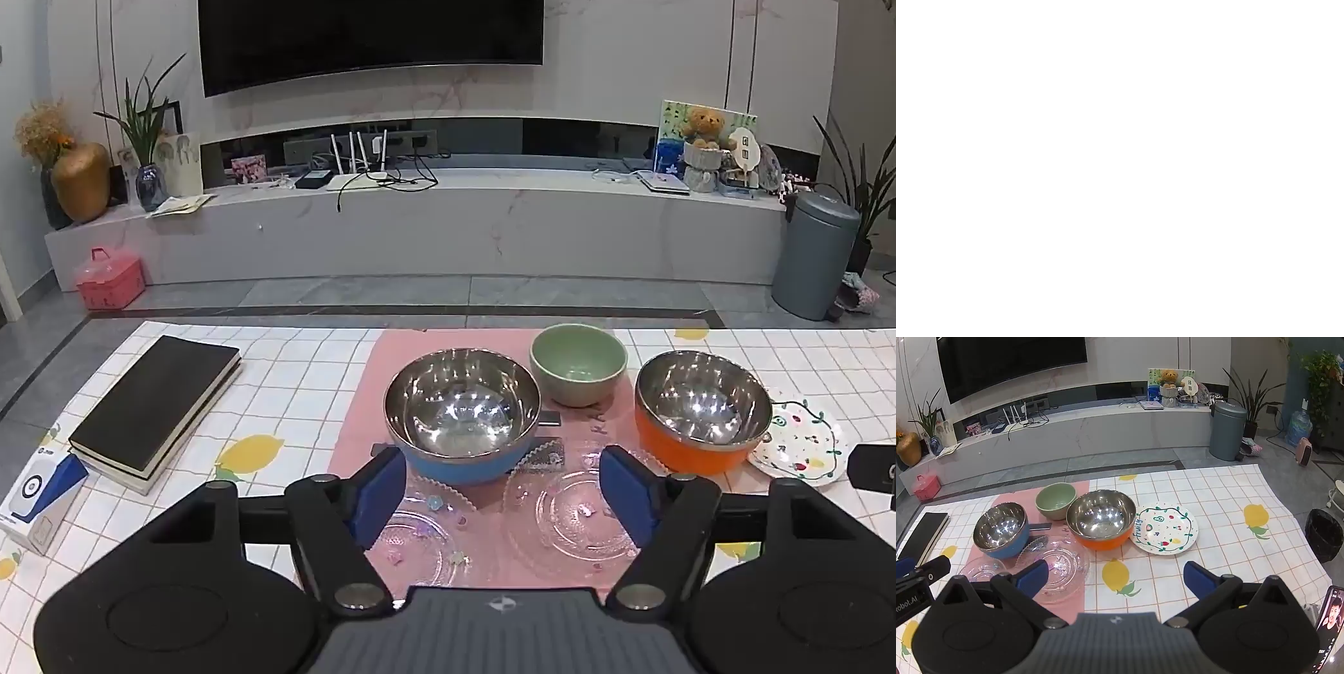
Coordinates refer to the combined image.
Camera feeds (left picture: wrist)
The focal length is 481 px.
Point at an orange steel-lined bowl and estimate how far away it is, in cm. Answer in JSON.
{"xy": [701, 411], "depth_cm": 41.3}
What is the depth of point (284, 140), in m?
1.552
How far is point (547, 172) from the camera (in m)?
1.575
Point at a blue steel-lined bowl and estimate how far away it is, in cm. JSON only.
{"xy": [463, 414], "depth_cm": 41.0}
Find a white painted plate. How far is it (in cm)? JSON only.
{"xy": [801, 443], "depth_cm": 41.7}
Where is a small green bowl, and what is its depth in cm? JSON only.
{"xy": [577, 364], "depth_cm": 50.0}
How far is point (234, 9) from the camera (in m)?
1.149
